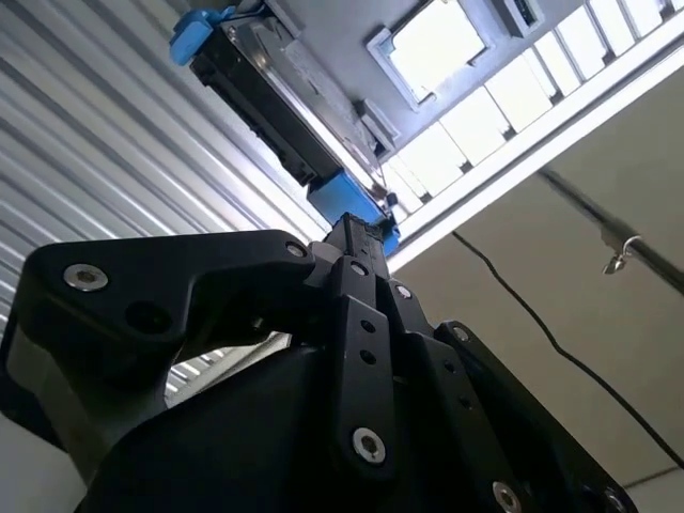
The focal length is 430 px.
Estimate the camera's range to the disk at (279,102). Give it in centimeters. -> 15.7 centimeters
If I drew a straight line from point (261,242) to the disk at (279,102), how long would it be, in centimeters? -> 7.3 centimeters
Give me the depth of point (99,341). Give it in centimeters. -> 6.6 centimeters
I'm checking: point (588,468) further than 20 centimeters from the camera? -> no
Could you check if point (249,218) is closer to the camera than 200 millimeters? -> no
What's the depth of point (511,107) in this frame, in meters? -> 0.307 meters
